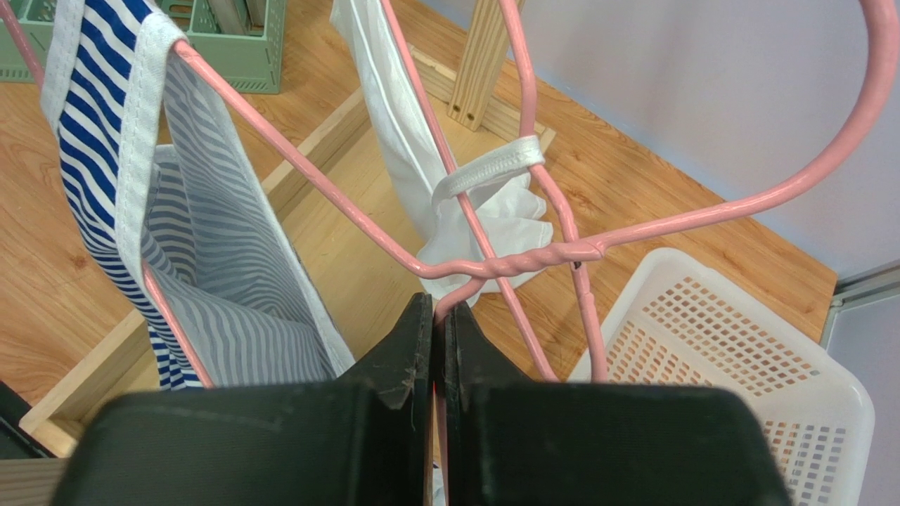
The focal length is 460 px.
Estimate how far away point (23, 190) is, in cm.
49.3
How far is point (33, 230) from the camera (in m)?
0.477
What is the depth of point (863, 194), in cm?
55.0
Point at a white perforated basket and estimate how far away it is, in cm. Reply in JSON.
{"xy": [718, 358], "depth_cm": 51.7}
